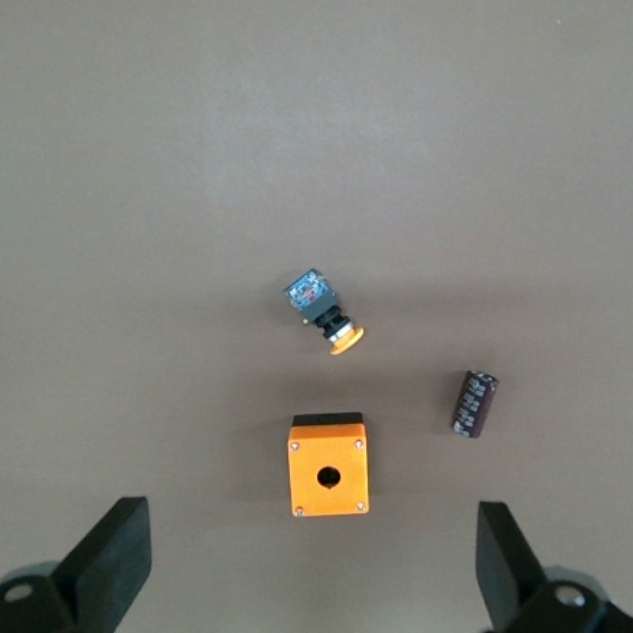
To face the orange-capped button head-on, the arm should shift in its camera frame up.
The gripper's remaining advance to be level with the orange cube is 36 centimetres.
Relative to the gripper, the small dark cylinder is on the right.
